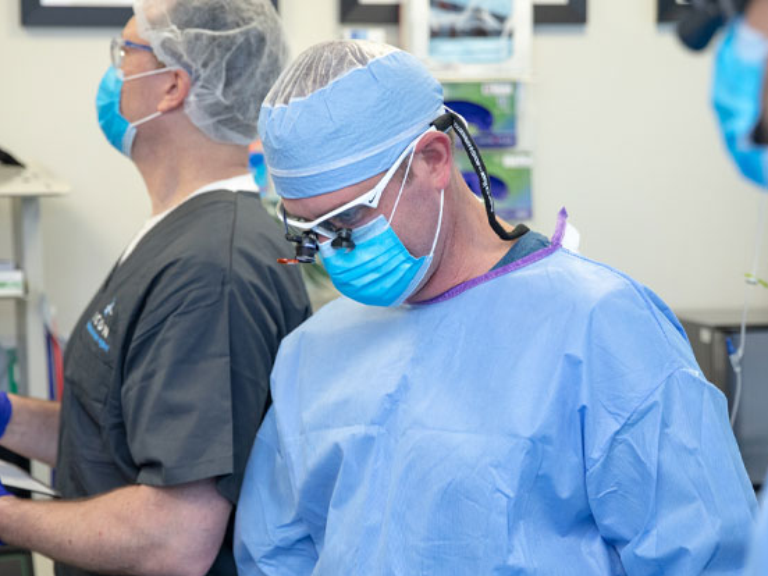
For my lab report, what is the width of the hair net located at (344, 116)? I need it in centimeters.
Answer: Maybe 18.5cm.
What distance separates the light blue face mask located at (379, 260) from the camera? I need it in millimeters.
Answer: About 1903mm from the camera.
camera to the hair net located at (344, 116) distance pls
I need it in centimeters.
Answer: 189.1cm, roughly.
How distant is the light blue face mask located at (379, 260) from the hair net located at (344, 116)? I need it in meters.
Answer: About 0.147m, straight-line.
